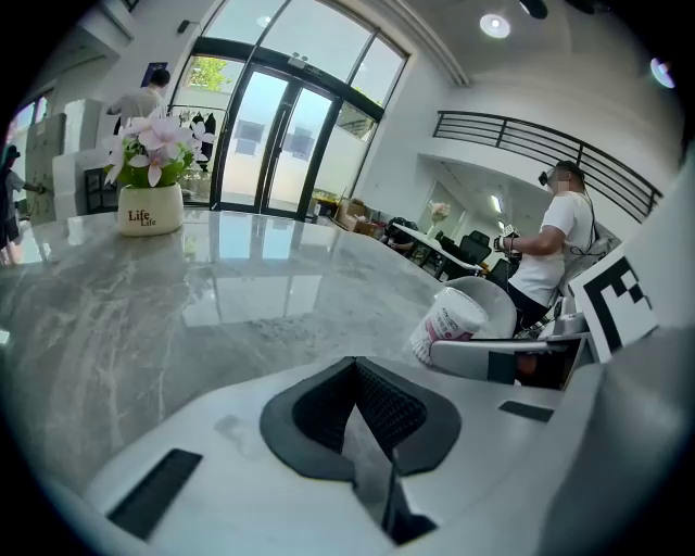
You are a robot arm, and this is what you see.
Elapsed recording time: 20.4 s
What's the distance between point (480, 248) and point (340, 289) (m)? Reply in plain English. approx 2.8 m
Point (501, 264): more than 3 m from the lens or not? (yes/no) No.
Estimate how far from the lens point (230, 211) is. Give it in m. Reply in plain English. I'd say 2.2 m.
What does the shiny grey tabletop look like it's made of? Marble or a marble-look stone
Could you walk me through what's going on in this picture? A robot gripper hangs over a glossy grey table that holds a potted arrangement of pale flowers and a white tub with pink markings. Beyond the table, a man in a white shirt and a headset stands on the right, and other people are on the left. Tall glass doors let daylight into the bright, high-ceilinged room.
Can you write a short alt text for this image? Fisheye view from a gripper over a glossy table with potted flowers, with people and tall glass doors in a bright room behind.
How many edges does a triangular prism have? A triangular prism has nine edges.
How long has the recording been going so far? The recording has been going for 20.4 seconds.
